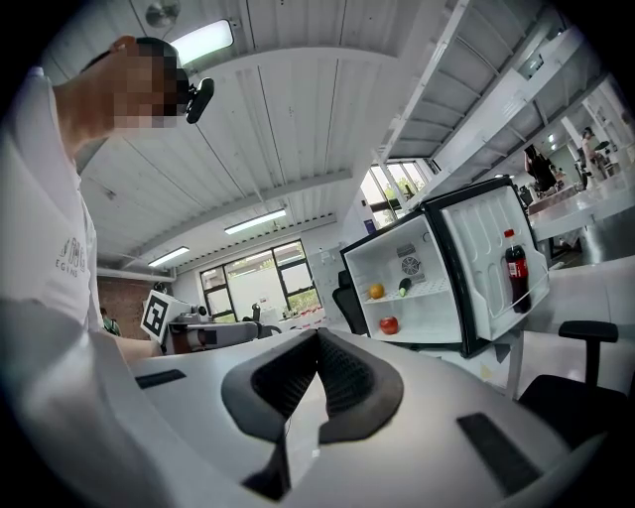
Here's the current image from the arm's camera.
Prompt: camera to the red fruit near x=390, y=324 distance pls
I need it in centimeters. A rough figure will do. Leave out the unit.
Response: 56

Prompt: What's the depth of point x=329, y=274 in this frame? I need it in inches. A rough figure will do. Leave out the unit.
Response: 143

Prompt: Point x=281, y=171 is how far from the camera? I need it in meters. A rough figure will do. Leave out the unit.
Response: 2.06

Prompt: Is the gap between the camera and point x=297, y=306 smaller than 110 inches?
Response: no

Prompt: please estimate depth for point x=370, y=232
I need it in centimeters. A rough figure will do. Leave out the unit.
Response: 409

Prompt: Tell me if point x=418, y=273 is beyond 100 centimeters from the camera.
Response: no

